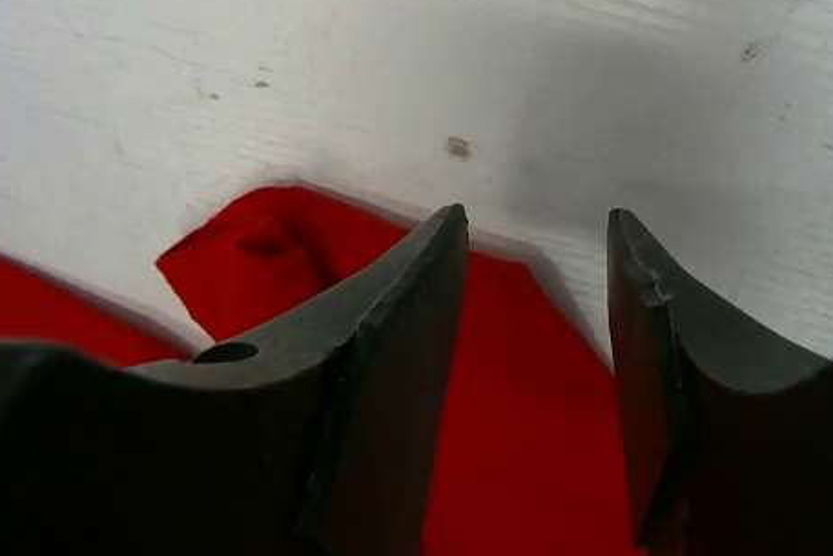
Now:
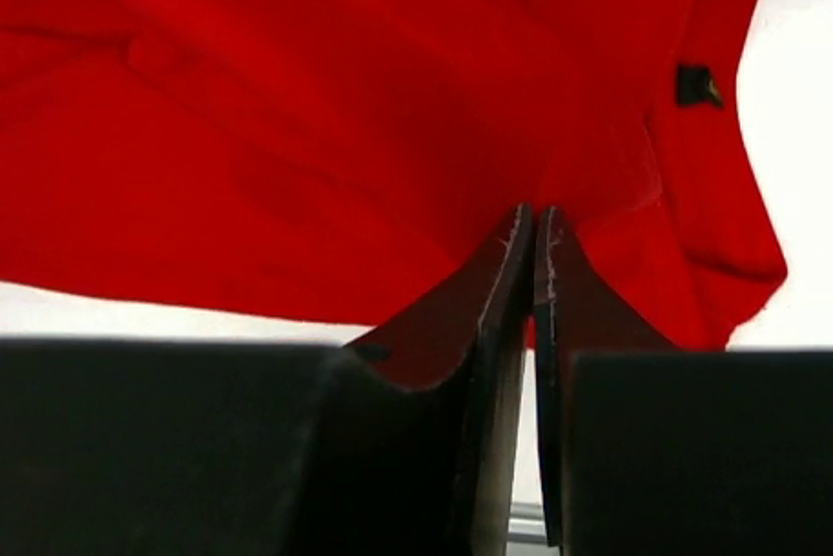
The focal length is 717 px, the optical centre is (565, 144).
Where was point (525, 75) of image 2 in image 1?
out of view
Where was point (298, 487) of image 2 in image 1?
on the gripper
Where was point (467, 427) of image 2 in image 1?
on the gripper
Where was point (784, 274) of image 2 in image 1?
out of view
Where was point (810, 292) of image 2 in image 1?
out of view
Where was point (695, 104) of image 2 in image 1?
out of view
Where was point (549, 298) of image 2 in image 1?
on the gripper
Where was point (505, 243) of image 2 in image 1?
on the gripper
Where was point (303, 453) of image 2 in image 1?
on the gripper
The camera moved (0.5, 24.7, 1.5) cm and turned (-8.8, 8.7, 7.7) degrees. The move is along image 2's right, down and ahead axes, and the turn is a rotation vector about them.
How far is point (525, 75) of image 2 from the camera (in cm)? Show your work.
Match in image 1: out of view, so can't triangulate
Estimated depth: about 23.9 cm
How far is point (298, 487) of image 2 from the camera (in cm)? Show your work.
Match in image 1: it moves with the camera, so can't triangulate
Estimated depth: about 3.0 cm
